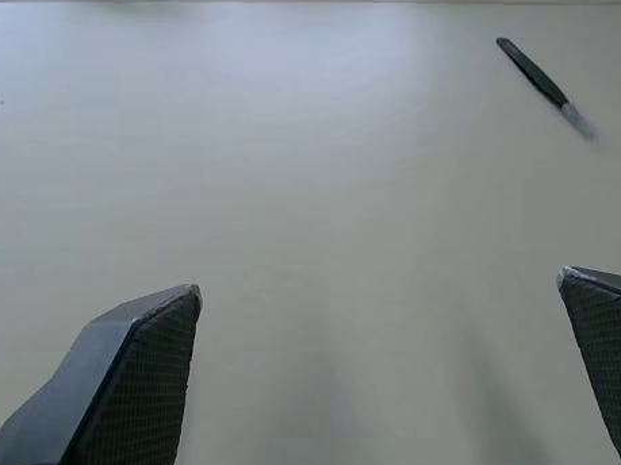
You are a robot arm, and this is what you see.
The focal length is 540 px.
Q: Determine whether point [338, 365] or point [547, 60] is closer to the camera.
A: point [338, 365]
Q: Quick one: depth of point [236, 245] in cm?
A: about 16.9 cm
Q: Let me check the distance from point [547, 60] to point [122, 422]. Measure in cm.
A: about 29.8 cm
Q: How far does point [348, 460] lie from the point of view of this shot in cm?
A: about 11.6 cm
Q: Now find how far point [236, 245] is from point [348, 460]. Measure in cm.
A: about 7.7 cm
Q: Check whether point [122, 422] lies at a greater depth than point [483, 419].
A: no
